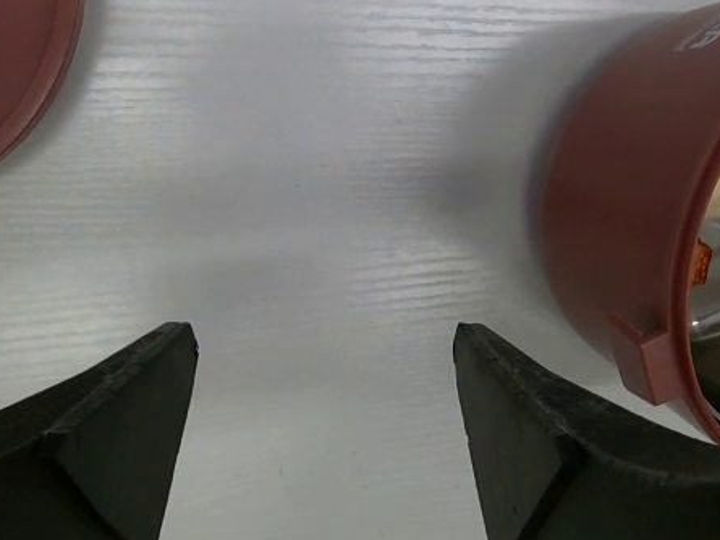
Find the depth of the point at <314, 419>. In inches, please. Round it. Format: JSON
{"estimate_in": 10}

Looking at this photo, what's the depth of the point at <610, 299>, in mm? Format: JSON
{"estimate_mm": 188}

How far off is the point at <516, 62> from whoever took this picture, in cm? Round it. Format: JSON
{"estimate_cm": 23}

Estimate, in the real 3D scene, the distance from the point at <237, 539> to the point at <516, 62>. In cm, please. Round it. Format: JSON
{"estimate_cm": 22}

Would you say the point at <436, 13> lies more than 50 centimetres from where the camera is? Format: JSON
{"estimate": false}

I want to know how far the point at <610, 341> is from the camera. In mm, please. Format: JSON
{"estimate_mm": 180}

